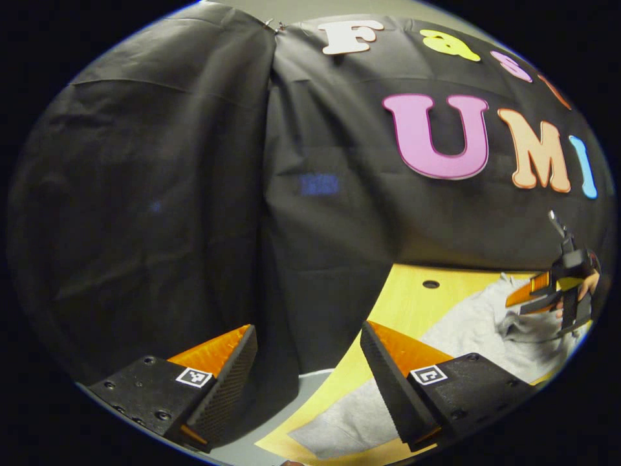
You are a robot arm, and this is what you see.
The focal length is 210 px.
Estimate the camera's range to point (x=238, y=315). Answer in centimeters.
46.0cm.

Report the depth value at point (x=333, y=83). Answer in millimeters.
505mm.

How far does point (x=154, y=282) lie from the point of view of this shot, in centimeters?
26.6cm.

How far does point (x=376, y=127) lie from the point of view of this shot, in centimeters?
52.5cm.

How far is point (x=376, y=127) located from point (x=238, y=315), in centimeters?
70.8cm.

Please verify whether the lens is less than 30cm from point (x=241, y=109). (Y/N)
N.

